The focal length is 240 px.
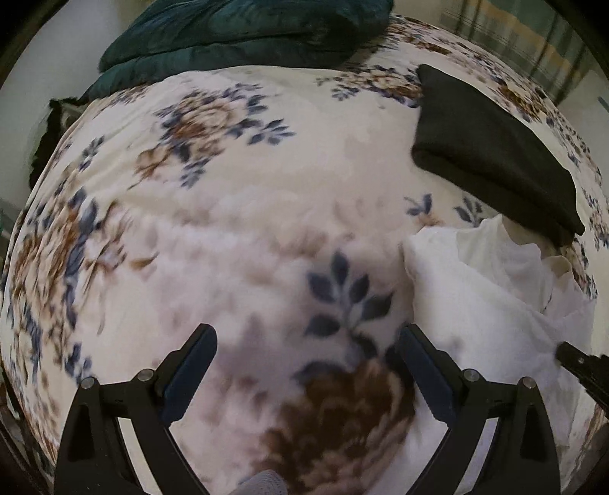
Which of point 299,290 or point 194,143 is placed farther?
point 194,143

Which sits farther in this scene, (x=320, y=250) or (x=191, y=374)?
(x=320, y=250)

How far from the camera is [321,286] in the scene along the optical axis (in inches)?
6.46

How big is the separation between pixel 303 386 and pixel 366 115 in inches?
11.07

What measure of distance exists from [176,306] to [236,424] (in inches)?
3.87

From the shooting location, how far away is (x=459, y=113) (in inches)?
8.16

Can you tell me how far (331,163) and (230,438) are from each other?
24.3 cm

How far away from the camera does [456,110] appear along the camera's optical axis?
210 millimetres

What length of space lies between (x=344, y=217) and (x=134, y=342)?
205mm

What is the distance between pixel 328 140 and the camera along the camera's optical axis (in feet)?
0.734

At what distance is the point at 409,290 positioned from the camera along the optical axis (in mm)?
162

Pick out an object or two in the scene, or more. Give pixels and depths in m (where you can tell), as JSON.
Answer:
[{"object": "floral blanket", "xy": [236, 212], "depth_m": 0.190}, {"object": "dark green quilt", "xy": [244, 32]}]

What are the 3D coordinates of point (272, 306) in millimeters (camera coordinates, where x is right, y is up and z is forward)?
(-22, -40, 158)

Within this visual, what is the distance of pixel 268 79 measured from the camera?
28.7 cm

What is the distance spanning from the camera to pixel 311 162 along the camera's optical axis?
0.211m

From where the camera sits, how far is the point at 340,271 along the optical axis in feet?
0.552

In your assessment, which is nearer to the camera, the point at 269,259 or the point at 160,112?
the point at 269,259

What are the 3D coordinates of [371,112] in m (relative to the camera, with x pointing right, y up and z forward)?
(0.081, 0.168, 0.247)
